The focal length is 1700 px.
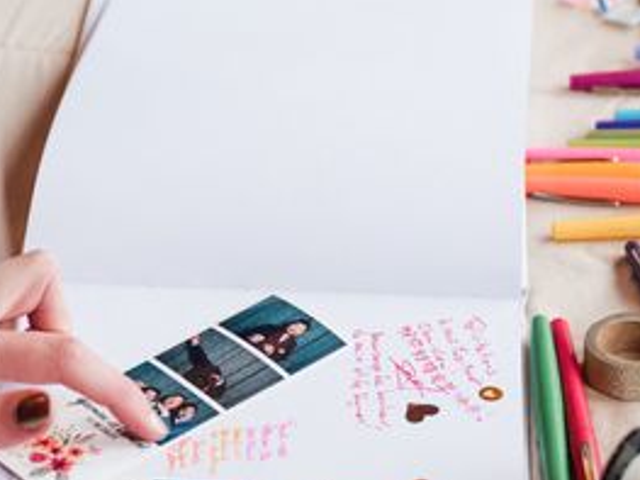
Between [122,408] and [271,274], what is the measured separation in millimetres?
145

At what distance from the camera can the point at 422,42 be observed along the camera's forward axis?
3.56ft

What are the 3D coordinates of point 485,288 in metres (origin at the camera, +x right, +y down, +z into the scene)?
(0.09, 0.03, 0.89)

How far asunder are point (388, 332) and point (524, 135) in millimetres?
203

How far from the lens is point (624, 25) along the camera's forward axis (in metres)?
1.14

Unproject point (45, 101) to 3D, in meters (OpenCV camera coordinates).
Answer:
(-0.18, -0.09, 1.08)

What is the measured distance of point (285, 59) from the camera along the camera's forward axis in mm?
1067

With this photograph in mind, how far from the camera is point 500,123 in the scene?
3.31ft

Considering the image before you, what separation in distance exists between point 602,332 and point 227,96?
0.30 metres

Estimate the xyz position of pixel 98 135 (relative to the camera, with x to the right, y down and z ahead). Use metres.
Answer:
(-0.13, -0.06, 1.00)

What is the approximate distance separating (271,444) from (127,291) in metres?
0.15

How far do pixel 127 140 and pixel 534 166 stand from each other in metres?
0.24

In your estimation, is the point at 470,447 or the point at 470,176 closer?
the point at 470,447

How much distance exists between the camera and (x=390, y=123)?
1.01 m

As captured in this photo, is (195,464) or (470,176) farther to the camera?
(470,176)

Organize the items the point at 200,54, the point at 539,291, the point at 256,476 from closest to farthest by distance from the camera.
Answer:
1. the point at 256,476
2. the point at 539,291
3. the point at 200,54

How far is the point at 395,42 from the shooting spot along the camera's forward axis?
42.7 inches

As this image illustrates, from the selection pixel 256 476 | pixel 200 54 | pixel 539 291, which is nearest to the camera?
pixel 256 476

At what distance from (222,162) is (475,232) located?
0.52ft

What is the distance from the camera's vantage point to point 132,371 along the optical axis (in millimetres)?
835

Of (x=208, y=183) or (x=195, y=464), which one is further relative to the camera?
(x=208, y=183)

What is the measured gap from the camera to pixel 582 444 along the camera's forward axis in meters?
0.78

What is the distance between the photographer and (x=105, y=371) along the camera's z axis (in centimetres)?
79
